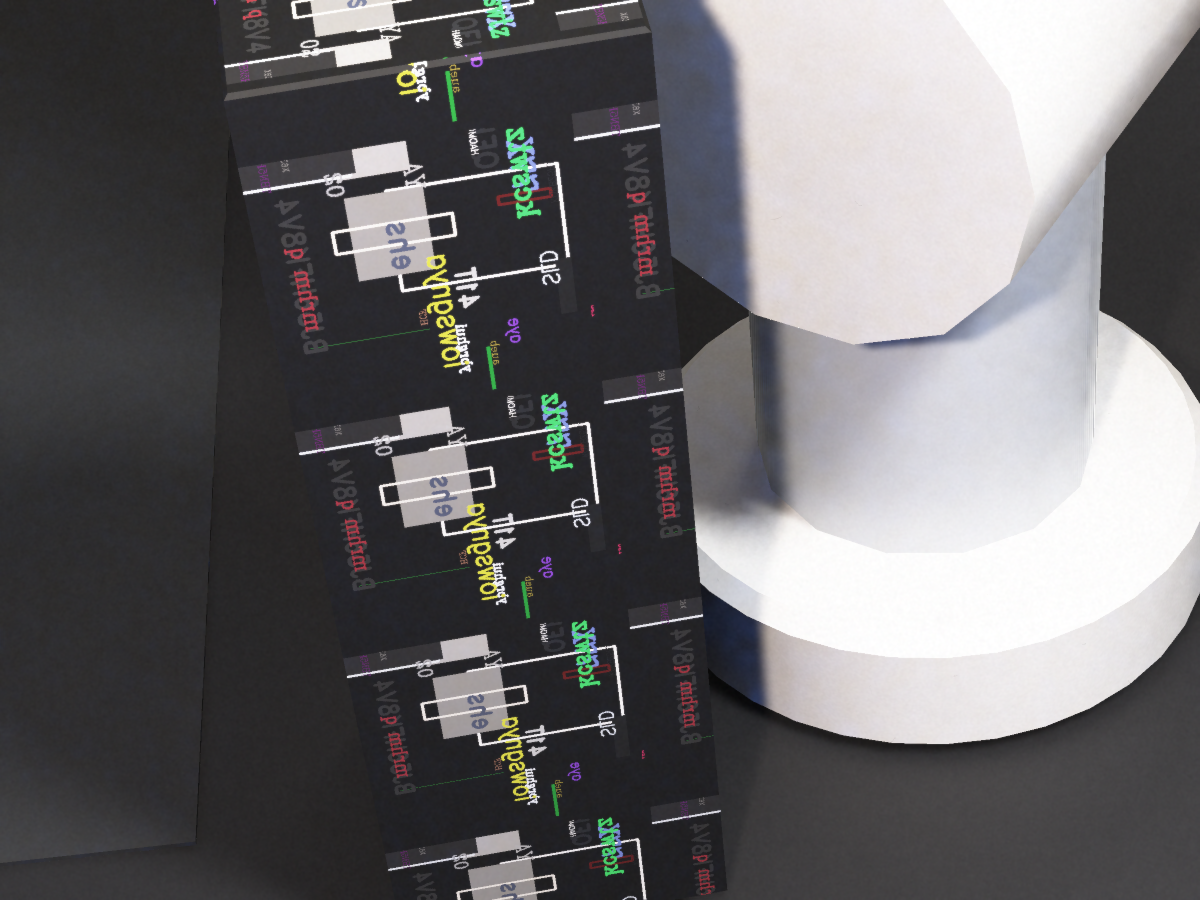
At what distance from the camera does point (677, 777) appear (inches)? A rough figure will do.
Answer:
Around 22 inches.
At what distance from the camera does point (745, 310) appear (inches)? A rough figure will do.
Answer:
Around 29 inches.
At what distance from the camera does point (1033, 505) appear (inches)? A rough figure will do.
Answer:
Around 24 inches.
